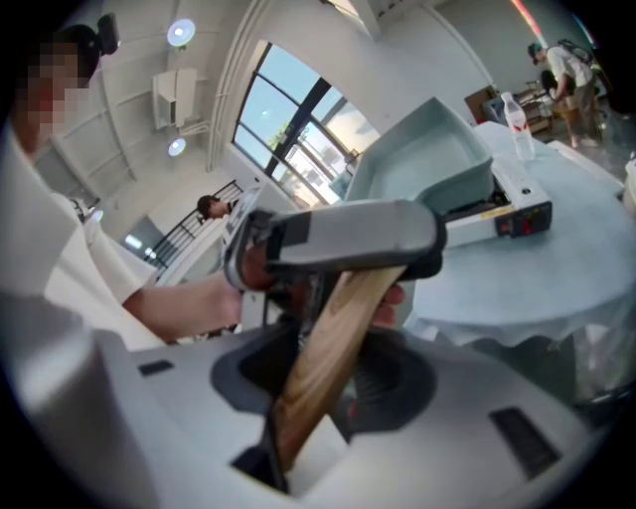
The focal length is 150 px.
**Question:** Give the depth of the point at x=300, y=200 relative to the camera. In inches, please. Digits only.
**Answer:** 198.2

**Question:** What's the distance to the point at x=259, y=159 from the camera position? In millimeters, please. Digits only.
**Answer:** 4532

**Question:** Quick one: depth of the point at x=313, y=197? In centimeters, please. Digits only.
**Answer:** 477.6

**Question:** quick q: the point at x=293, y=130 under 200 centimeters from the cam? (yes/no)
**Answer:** no

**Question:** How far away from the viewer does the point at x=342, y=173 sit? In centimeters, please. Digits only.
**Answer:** 289.4

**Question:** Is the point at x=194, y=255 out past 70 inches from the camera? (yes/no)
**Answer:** yes

